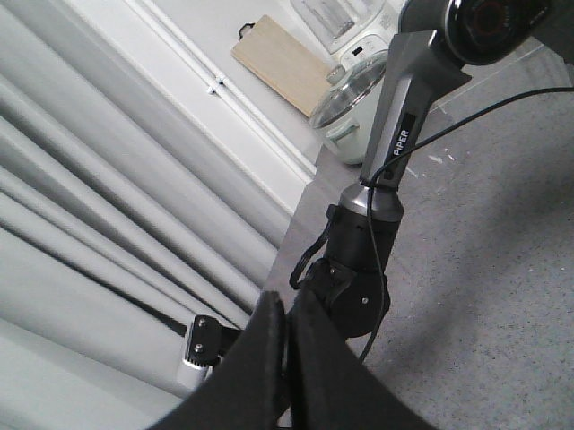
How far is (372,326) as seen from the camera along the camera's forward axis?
399 mm

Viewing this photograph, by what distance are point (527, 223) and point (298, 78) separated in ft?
2.62

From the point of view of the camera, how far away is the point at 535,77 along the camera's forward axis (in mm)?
706

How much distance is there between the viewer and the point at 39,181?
0.69 m

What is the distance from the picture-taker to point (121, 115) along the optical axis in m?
0.81

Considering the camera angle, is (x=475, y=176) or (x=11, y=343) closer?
(x=11, y=343)

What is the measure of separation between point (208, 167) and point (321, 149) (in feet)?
1.27

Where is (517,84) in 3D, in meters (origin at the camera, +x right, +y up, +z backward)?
(0.378, 0.182, -0.731)

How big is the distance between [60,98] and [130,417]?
524mm

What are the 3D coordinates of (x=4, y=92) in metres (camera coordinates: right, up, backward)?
(-0.437, 0.158, -0.682)

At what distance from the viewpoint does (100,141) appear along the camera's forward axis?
0.78 m

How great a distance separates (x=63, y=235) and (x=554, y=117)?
71.4 cm

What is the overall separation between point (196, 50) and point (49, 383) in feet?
2.32

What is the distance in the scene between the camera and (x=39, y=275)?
2.058 ft

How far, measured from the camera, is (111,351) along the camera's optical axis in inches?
25.91

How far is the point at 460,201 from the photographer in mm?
623

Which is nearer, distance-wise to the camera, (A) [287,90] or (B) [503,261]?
(B) [503,261]

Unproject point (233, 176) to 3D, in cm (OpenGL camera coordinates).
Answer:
(-11.7, 4.0, -95.0)

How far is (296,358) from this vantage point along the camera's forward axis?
8.7cm

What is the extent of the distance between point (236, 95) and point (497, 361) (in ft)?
2.60

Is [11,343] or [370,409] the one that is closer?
[370,409]

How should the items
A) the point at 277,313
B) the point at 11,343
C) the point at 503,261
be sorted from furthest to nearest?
1. the point at 11,343
2. the point at 503,261
3. the point at 277,313

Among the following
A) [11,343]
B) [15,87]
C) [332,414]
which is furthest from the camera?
[15,87]
